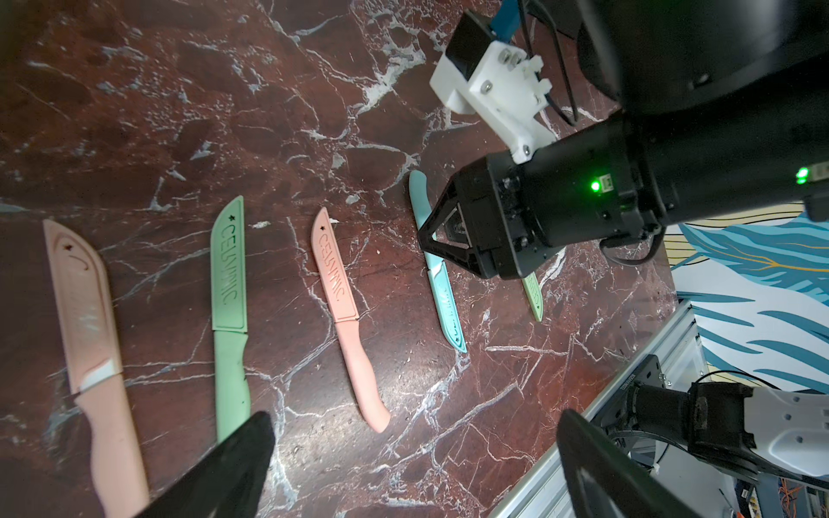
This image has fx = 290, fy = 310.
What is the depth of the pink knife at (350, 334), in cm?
21.3
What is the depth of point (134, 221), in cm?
17.4
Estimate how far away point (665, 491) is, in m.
0.063
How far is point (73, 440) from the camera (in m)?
0.152
